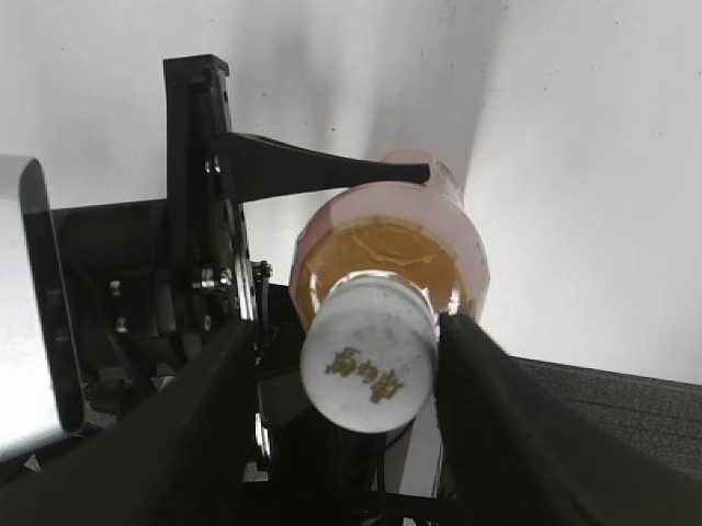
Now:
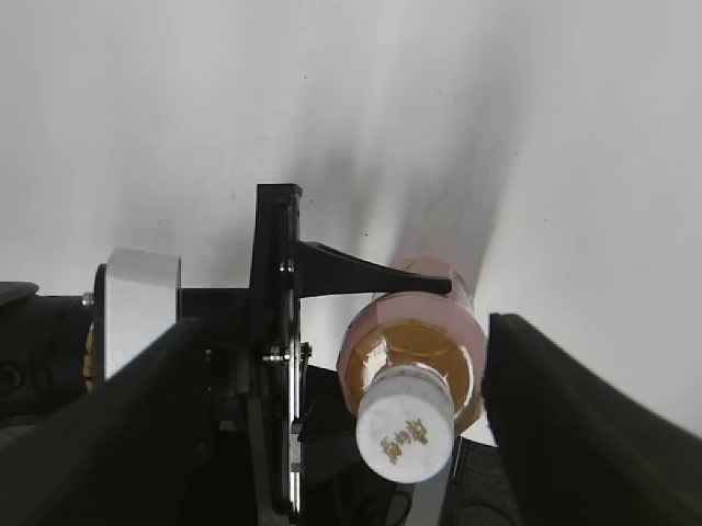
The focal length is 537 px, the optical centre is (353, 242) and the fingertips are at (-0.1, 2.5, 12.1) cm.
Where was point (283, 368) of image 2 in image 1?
[224, 295]
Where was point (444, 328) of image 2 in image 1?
[420, 224]
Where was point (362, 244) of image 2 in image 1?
[329, 141]
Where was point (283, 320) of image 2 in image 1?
[215, 235]
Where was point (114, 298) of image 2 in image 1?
out of view
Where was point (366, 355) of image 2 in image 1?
[319, 268]
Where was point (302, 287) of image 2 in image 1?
[234, 191]
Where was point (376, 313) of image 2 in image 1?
[331, 215]
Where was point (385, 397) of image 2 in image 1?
[339, 319]
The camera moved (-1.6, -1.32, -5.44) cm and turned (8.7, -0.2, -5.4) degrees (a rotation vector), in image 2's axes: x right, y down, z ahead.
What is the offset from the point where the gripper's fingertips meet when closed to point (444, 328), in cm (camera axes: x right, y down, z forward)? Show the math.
Match in image 1: (420, 224)
Lens distortion: small
Corrected for the turn = (420, 224) rotated by (-8.7, 0.2, 5.4) degrees = (420, 312)
Shift in x = 420 - 444 = -24 px
Pixels from centre = 420 - 353 = 67 px
Depth = (focal length × move right - pixels from centre × move ahead) / shift = (537 × (-1.6) - 67 × (-5.44)) / (-24) = (-859.2 - (-364.48)) / (-24) = -494.72 / (-24) = 20.6 cm
Right of the camera = (x - centre x) × depth / focal length = (444 - 353) × 20.6 / 537 = 3.5 cm
Down from the camera = (y - centre y) × depth / focal length = (328 - 242) × 20.6 / 537 = 3.3 cm
Offset = (right, down, depth) - fingertips = (3.5, 3.3, 20.6) - (-0.1, 2.5, 12.1) = (3.6, 0.8, 8.5) cm
Between the fingers? no
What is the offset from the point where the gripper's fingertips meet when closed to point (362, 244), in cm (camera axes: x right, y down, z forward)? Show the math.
Match in image 1: (329, 141)
Lens distortion: small
Corrected for the turn = (329, 141) rotated by (-8.7, 0.2, 5.4) degrees = (337, 222)
Shift in x = 337 - 362 = -25 px
Pixels from centre = 337 - 353 = -16 px
Depth = (focal length × move right - pixels from centre × move ahead) / shift = (537 × (-1.6) - (-16) × (-5.44)) / (-25) = (-859.2 - 87.04) / (-25) = -946.24 / (-25) = 37.8 cm
Right of the camera = (x - centre x) × depth / focal length = (362 - 353) × 37.8 / 537 = 0.6 cm
Down from the camera = (y - centre y) × depth / focal length = (244 - 242) × 37.8 / 537 = 0.1 cm
Offset = (right, down, depth) - fingertips = (0.6, 0.1, 37.8) - (-0.1, 2.5, 12.1) = (0.7, -2.4, 25.7) cm
Between the fingers? no
